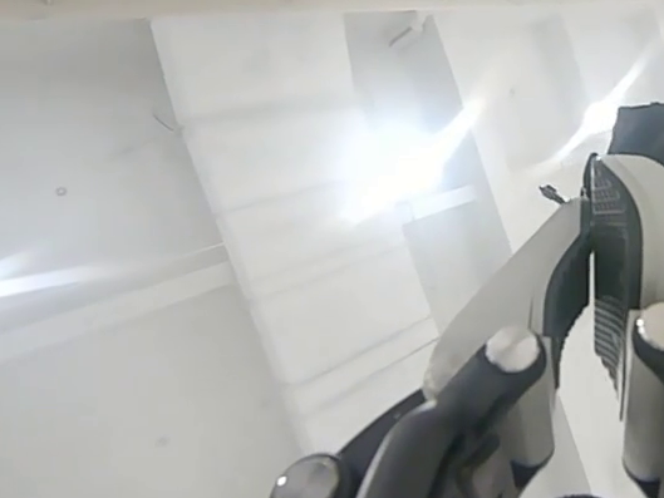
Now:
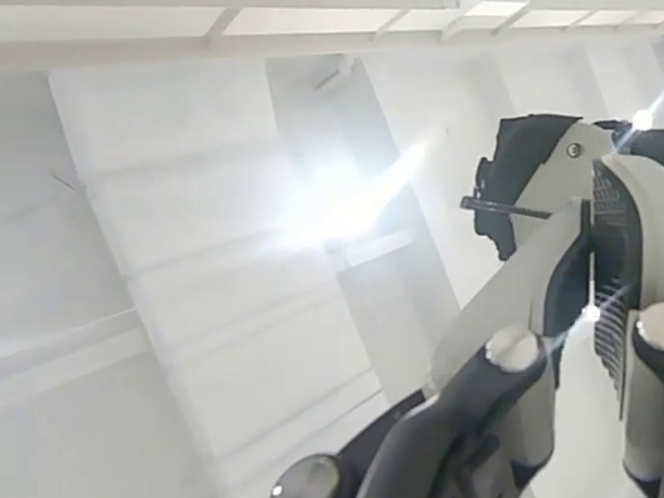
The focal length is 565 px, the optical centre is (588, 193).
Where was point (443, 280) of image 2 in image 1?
[502, 238]
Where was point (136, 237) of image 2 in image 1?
[225, 179]
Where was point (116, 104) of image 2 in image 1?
[209, 53]
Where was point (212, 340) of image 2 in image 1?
[289, 280]
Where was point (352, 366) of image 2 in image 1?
[415, 312]
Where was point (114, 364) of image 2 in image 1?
[205, 294]
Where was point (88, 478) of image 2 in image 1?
[182, 394]
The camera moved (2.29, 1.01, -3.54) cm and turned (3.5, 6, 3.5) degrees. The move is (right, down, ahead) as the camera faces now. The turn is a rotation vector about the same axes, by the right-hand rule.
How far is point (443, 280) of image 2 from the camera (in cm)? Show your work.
In image 1: (502, 238)
Lens distortion: small
Corrected for the turn = (502, 238) rotated by (-3.5, -6, -3.5) degrees = (444, 281)
Disparity in x = 444 − 443 = 1 px, too small to triangulate
Depth ≈ 544.9 cm
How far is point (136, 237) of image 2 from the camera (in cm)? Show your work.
In image 1: (225, 179)
Lens distortion: small
Corrected for the turn = (225, 179) rotated by (-3.5, -6, -3.5) degrees = (135, 240)
Disparity in y = 240 − 237 = 3 px, too small to triangulate
Depth ≈ 399.7 cm
